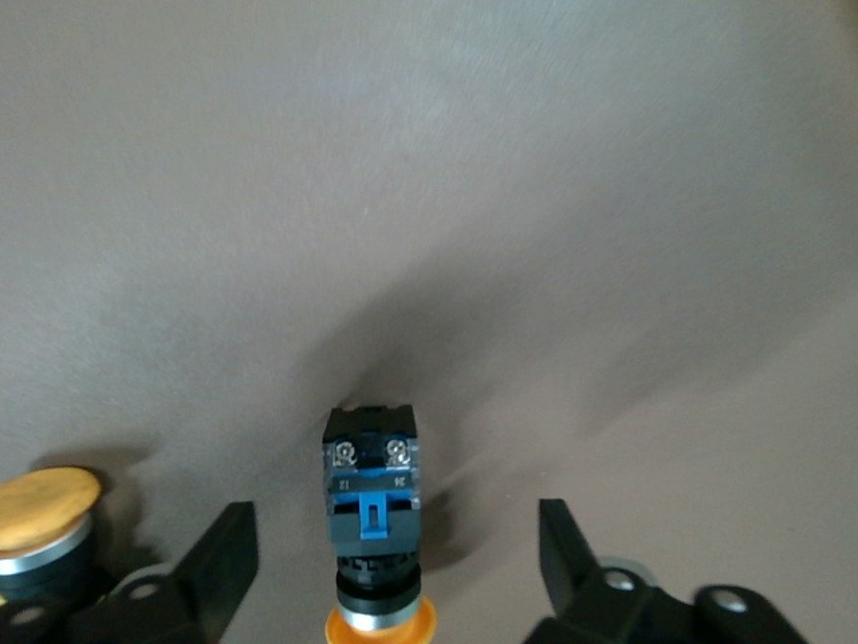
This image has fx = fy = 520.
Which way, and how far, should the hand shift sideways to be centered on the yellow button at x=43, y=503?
0.112 m to the left

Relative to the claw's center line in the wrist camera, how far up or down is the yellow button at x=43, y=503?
0.003 m up

